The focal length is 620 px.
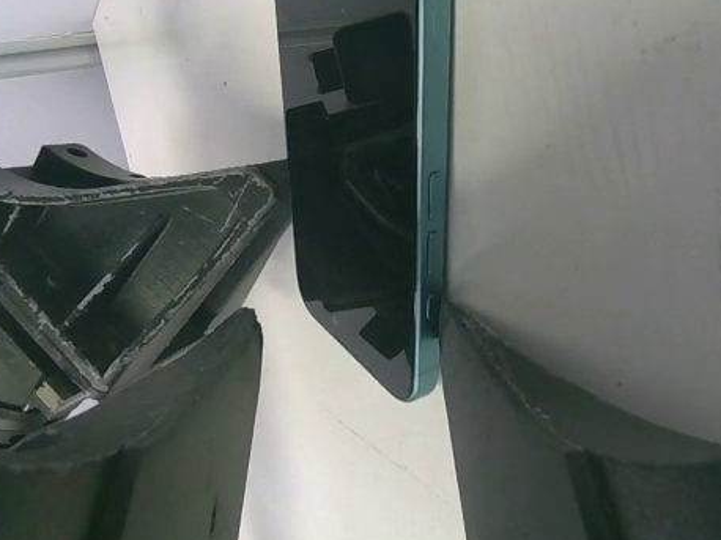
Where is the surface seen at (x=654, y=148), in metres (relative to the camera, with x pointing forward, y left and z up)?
(0.091, -0.044, 0.018)

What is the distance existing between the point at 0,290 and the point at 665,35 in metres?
0.195

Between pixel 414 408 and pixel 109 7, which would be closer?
pixel 414 408

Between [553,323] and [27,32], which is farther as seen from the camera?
[27,32]

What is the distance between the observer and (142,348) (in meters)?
0.184

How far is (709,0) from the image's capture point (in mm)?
78

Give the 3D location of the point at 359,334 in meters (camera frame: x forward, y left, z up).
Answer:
(0.183, 0.000, -0.019)

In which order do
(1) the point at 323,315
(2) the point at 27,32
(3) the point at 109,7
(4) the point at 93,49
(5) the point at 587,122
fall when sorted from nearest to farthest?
1. (5) the point at 587,122
2. (1) the point at 323,315
3. (3) the point at 109,7
4. (2) the point at 27,32
5. (4) the point at 93,49

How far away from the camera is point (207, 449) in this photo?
0.093 meters

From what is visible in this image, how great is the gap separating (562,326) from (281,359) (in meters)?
0.202

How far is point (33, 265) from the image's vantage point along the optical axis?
0.191 metres

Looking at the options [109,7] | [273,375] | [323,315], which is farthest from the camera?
[109,7]

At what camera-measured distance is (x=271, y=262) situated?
0.892 ft

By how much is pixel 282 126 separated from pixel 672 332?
155 mm

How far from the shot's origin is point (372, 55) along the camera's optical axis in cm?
13.8

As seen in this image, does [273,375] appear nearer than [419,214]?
No

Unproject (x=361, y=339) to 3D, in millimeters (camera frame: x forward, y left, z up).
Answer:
(183, 0, -20)

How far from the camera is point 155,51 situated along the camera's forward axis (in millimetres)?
360

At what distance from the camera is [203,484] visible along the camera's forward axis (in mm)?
92

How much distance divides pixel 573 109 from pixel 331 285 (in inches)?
4.12

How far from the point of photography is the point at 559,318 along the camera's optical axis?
0.120 metres

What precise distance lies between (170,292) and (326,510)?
0.557 ft

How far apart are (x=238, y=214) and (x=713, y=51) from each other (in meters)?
0.129
